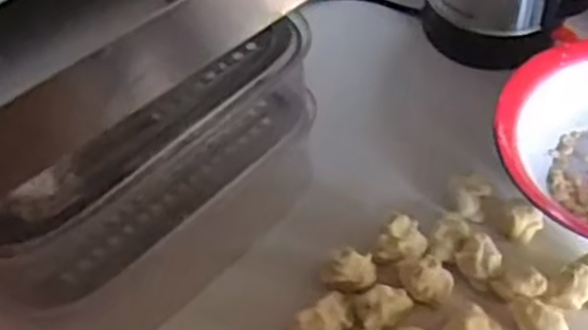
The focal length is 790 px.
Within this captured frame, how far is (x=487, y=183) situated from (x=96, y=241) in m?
0.34

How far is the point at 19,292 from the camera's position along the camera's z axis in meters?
0.58

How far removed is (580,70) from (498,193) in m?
0.17

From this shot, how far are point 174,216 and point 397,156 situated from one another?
0.24 meters

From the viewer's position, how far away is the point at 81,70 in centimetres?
28.5

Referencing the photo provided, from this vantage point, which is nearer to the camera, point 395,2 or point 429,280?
point 429,280

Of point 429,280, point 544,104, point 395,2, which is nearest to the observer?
point 429,280

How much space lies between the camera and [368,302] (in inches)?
24.88

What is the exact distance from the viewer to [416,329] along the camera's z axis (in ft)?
2.00

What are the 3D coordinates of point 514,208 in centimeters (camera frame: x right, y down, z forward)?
(19.4, 3.8, 67.4)

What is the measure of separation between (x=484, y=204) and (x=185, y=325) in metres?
0.28

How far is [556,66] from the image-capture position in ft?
2.49

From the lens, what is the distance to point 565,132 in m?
0.77

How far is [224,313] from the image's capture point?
665mm

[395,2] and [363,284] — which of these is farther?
[395,2]

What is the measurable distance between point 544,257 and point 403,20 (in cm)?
35.8

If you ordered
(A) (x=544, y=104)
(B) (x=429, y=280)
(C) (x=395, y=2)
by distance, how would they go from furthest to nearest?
(C) (x=395, y=2), (A) (x=544, y=104), (B) (x=429, y=280)

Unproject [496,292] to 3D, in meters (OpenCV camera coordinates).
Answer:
(0.172, 0.109, 0.647)

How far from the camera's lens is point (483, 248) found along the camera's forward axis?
2.122 feet

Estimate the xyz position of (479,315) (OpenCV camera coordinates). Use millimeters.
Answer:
(149, 121, 612)

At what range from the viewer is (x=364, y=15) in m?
0.91

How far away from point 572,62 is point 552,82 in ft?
0.09

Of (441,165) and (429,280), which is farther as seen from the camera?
(441,165)
